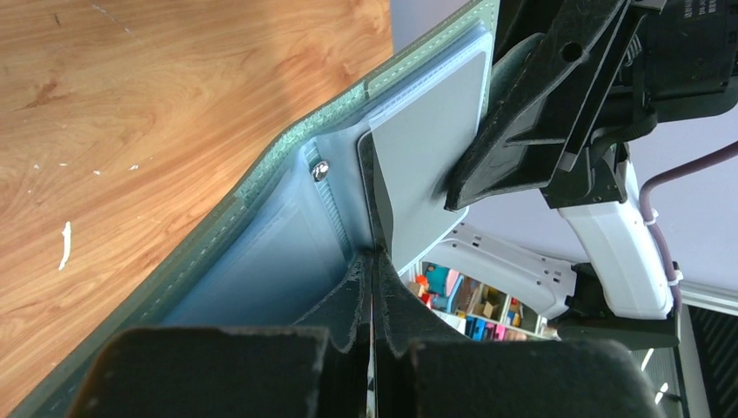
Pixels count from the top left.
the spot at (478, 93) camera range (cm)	12.6
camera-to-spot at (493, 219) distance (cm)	81.0
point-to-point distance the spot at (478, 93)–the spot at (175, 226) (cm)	30.0
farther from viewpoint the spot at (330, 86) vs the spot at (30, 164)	spot at (330, 86)
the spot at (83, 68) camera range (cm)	24.9
